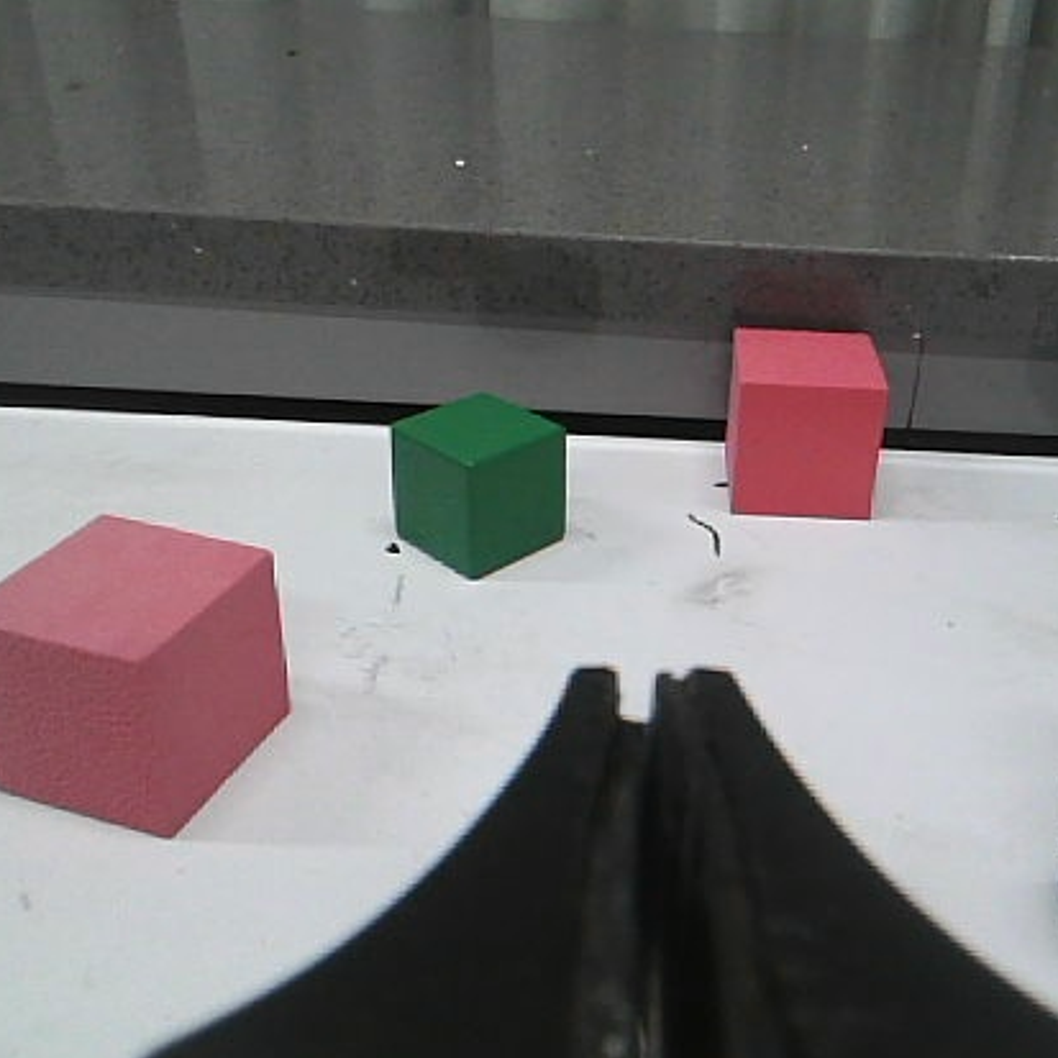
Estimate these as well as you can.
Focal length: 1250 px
The width across the green cube at (477,464) works out to 2.5 in.
Looking through the camera, the green cube at (477,464) is about 17.5 in away.
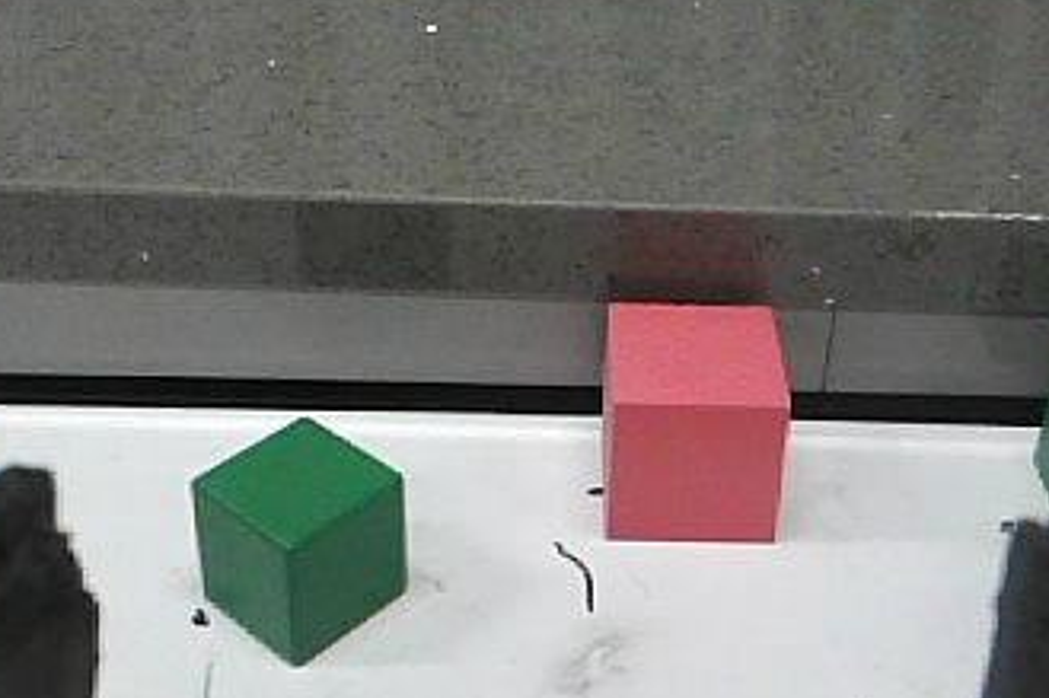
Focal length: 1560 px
Looking through the camera, the green cube at (301,511) is about 18.6 in away.
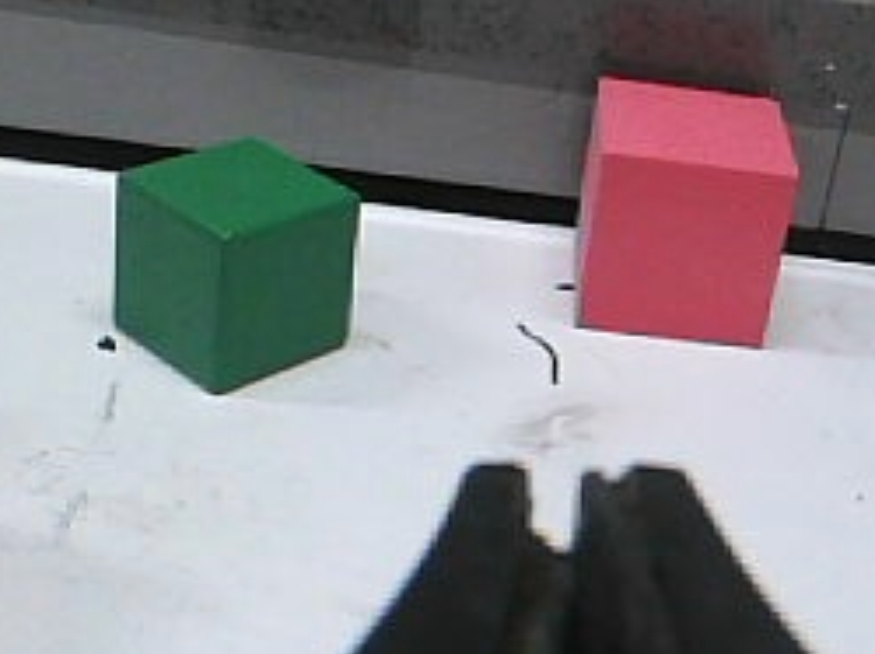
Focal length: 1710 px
Looking through the camera, the green cube at (236,243) is about 17.5 in away.
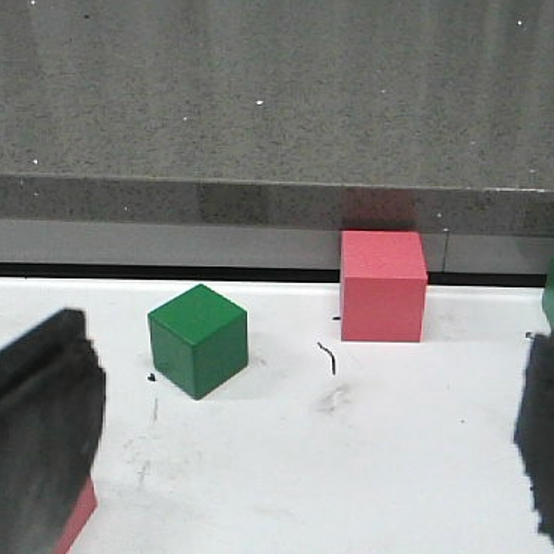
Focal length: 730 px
Looking through the camera, the green cube at (197,329) is about 18.6 in away.
